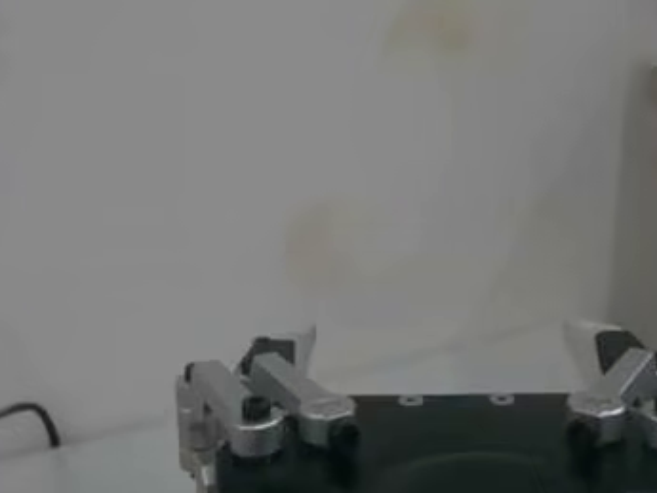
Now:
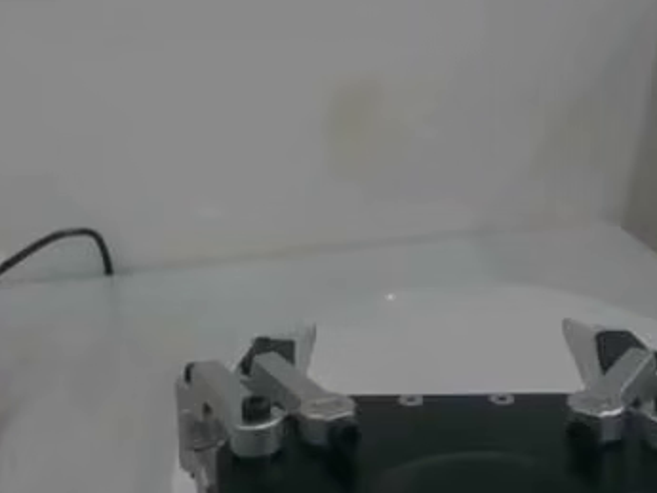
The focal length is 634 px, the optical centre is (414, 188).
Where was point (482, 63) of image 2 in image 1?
[441, 174]
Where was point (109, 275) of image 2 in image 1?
[55, 447]
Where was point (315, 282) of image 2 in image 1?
hidden
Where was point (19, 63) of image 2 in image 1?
out of view
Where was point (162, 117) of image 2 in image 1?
[103, 269]
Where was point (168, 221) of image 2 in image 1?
[118, 381]
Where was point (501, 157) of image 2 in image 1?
[473, 268]
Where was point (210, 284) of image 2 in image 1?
[166, 451]
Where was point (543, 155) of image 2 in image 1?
[517, 261]
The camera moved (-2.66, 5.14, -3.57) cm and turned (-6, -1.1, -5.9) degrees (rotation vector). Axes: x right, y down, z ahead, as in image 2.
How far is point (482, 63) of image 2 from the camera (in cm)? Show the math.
Match in image 1: (441, 174)
Lens distortion: small
Without the rotation = (441, 174) rotated by (6, 1.1, 5.9) degrees = (458, 111)
Shift in y = 111 - 63 = 48 px
Pixels from centre = 111 - 188 = -77 px
Depth = (focal length · move down - pixels from centre · move ahead) / shift = (634 · 5.14 - (-77) · (-3.57)) / 48 = (3258.76 - 274.89) / 48 = 2983.87 / 48 = 62.2 cm
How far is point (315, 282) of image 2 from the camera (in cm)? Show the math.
Match in image 1: hidden, so can't triangulate
Depth by eye ≈ 56.7 cm
